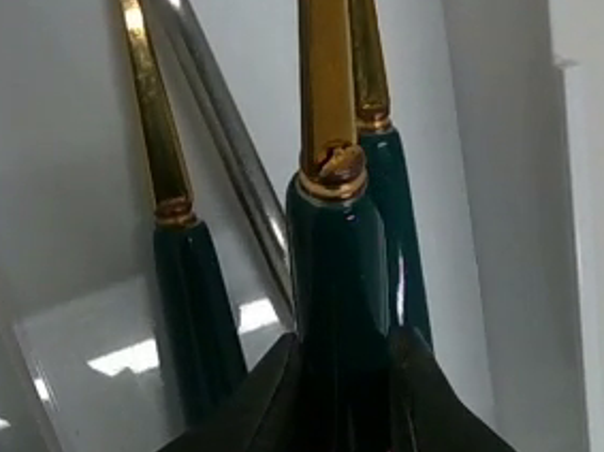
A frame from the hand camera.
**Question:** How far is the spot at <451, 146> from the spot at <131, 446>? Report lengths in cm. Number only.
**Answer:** 9

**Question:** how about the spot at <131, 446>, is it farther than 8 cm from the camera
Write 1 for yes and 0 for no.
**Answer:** 1

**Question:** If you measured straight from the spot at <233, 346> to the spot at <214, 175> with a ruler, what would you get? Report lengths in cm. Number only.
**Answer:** 3

